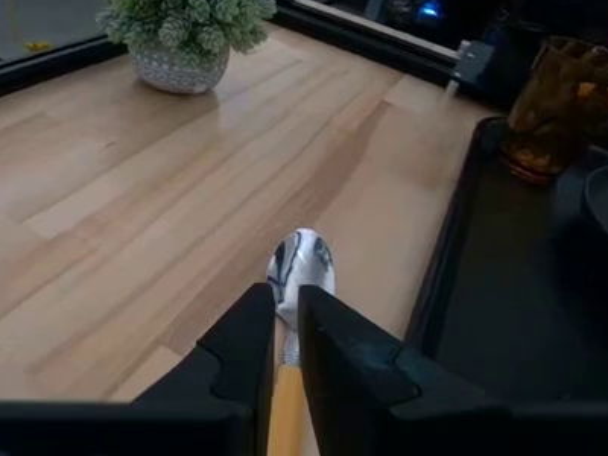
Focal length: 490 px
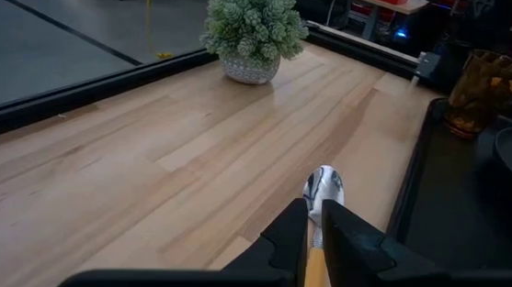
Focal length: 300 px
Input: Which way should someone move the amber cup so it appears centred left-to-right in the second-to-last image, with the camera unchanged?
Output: left
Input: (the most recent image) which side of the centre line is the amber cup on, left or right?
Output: right
